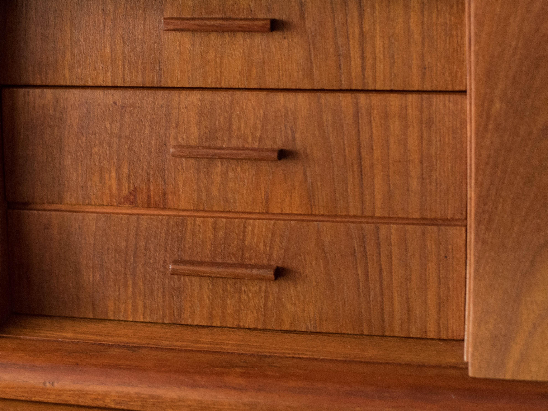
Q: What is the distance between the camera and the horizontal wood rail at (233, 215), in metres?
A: 0.845
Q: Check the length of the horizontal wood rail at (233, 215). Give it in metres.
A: 0.349
